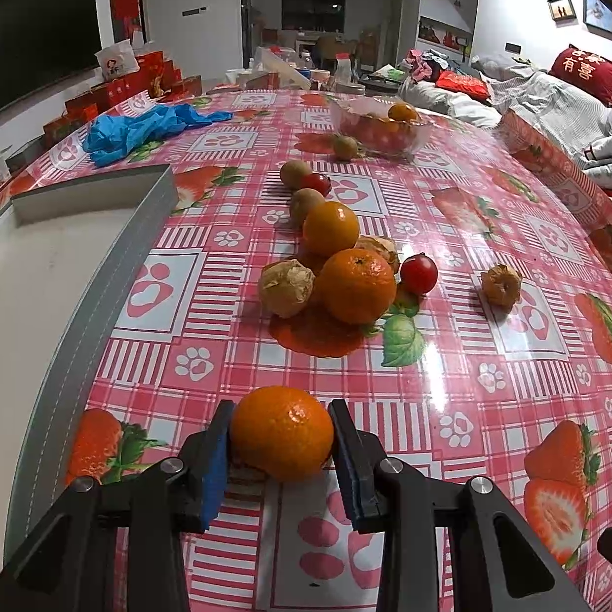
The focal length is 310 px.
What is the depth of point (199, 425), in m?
0.126
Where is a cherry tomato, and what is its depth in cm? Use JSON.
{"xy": [419, 274], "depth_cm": 15.9}
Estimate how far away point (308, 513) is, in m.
0.105
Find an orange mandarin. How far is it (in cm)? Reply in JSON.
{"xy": [282, 433], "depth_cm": 9.1}
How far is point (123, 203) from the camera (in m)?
0.222
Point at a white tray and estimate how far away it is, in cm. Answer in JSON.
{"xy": [49, 348], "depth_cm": 14.3}
